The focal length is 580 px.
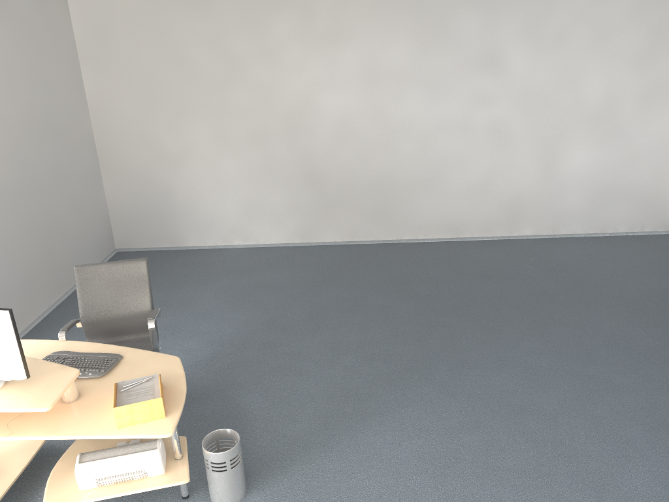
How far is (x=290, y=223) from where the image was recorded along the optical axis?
714 centimetres

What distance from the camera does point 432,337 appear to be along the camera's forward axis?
4.90 metres

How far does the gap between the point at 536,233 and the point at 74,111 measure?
18.1ft

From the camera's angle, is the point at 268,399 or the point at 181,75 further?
the point at 181,75

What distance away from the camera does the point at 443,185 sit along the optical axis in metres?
6.89

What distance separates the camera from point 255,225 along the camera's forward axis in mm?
7168

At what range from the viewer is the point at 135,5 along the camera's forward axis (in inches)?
249

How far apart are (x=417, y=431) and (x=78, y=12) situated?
18.7 feet

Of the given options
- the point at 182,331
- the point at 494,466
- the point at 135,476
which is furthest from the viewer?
the point at 182,331

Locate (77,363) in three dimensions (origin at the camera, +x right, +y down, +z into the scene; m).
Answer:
(-1.47, 0.64, 3.30)

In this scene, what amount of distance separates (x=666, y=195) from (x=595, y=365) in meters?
3.45

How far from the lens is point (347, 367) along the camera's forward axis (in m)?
4.54

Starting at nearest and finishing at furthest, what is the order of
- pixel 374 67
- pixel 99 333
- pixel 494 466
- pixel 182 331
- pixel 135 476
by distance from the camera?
pixel 135 476 → pixel 494 466 → pixel 99 333 → pixel 182 331 → pixel 374 67

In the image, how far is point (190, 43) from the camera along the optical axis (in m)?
6.45

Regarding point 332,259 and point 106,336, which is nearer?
point 106,336

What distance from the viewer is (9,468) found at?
3.43m

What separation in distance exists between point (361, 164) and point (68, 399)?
457cm

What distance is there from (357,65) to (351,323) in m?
2.99

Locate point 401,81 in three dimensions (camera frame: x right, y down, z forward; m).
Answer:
(0.75, -1.90, 6.49)

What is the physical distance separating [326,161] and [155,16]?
245 cm

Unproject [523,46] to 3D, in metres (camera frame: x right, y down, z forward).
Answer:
(2.06, -2.22, 6.31)

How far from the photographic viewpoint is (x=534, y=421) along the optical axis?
3.80 meters

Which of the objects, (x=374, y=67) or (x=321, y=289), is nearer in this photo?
(x=321, y=289)
